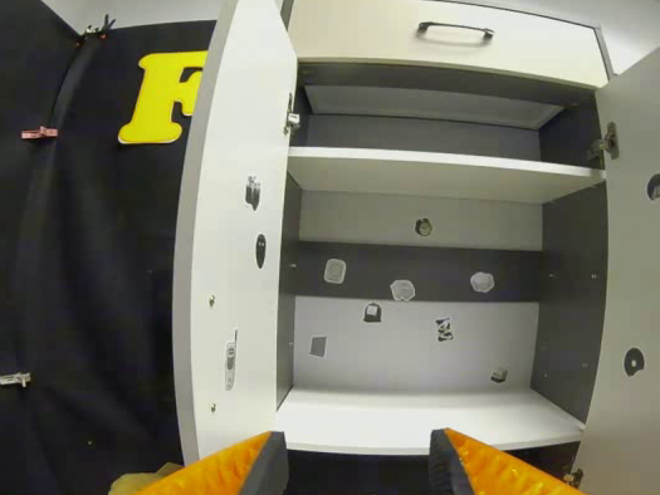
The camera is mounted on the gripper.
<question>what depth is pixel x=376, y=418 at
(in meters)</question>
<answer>0.613 meters</answer>
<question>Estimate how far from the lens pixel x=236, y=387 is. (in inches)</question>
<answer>14.7 inches</answer>
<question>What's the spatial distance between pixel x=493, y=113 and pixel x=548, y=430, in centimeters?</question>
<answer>66.5 centimeters</answer>
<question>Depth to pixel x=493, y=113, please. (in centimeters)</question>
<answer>70.8 centimeters</answer>
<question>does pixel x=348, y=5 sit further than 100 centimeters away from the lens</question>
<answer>No</answer>
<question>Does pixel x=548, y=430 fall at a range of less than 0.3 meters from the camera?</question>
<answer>No</answer>
